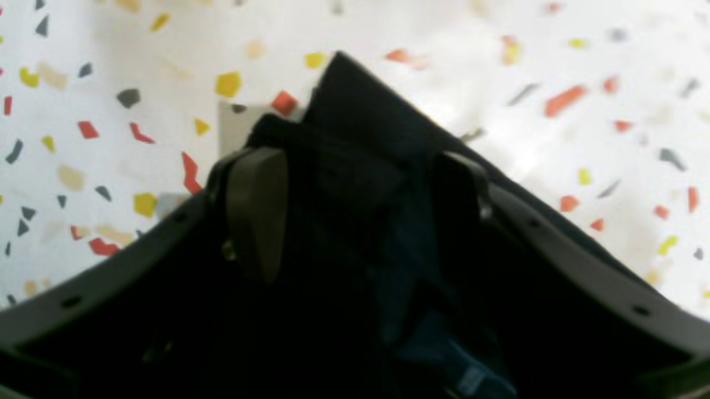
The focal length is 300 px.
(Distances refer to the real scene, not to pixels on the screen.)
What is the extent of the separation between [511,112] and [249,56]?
4.67 inches

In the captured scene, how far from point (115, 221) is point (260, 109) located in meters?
0.091

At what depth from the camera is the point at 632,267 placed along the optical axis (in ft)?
0.507

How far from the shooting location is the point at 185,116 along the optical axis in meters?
0.136

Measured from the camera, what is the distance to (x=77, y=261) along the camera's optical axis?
0.152m

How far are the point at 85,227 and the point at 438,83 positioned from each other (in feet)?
0.596

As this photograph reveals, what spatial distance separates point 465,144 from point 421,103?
0.090 feet

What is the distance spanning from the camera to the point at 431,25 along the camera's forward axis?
5.10 inches

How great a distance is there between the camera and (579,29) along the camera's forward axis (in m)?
0.131

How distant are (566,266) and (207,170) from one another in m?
0.140

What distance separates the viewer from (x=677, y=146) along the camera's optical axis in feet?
0.465

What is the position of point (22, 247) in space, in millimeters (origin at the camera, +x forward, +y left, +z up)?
(150, 168, -24)

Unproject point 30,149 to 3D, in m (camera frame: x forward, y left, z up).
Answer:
(0.139, 0.151, 0.023)

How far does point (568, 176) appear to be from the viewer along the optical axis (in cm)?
14.4

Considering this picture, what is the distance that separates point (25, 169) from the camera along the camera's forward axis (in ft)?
0.463

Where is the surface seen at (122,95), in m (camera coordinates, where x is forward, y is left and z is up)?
(0.134, 0.103, 0.046)

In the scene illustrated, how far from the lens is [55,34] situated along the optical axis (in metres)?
0.128

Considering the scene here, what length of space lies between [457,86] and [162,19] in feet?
0.425
